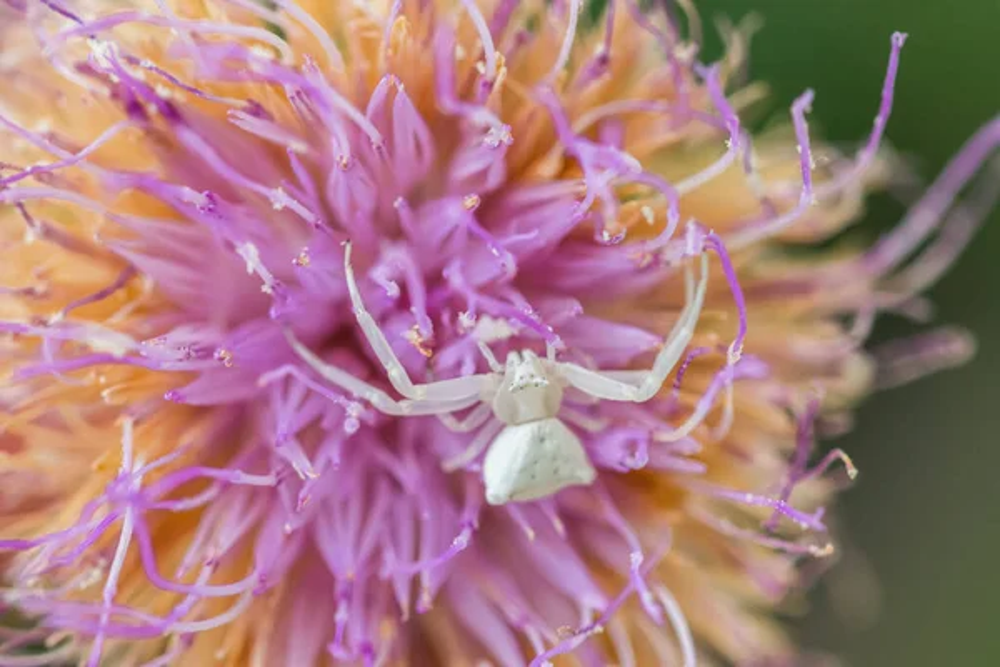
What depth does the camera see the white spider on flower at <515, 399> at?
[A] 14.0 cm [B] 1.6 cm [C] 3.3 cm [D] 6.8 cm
[D] 6.8 cm
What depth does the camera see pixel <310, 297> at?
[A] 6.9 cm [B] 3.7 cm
[A] 6.9 cm
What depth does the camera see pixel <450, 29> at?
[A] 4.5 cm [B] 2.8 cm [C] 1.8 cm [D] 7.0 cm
[D] 7.0 cm
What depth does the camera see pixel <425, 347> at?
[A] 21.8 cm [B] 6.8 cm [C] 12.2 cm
[B] 6.8 cm
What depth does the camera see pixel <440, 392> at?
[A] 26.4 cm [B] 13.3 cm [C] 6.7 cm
[C] 6.7 cm
